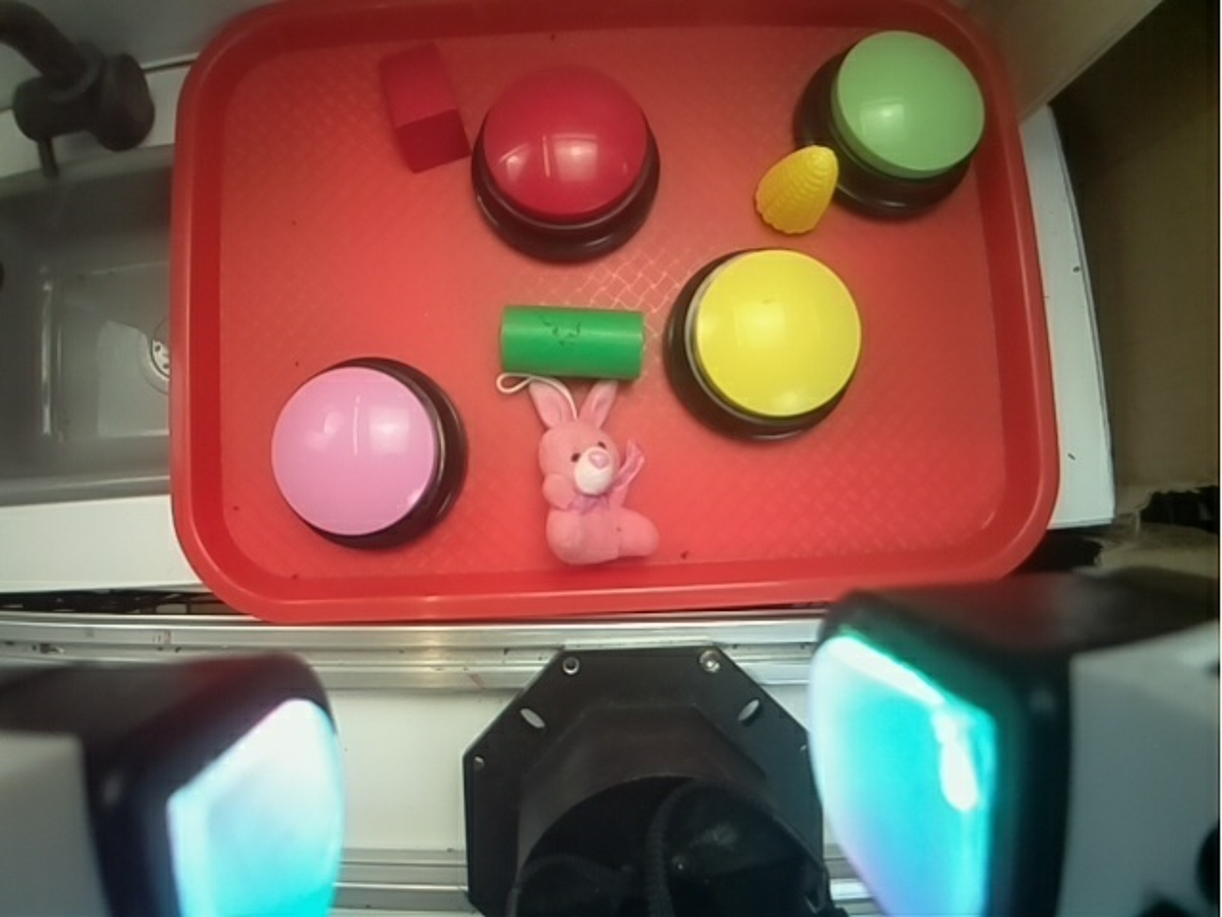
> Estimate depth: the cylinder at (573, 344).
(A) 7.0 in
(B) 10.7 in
B
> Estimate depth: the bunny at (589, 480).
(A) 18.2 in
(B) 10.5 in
B
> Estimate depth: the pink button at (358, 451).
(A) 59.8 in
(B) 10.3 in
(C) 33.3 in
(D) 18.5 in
B
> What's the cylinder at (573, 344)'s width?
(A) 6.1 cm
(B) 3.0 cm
B
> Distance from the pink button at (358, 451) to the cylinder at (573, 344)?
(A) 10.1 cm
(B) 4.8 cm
A
